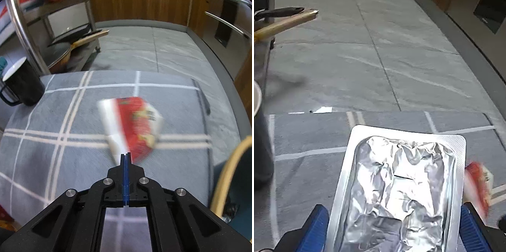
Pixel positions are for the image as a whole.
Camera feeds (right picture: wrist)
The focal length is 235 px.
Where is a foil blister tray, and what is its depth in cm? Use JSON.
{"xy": [397, 218], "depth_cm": 10.9}
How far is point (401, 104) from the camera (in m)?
0.741
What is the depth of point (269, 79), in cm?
64.8
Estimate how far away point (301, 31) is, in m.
0.833
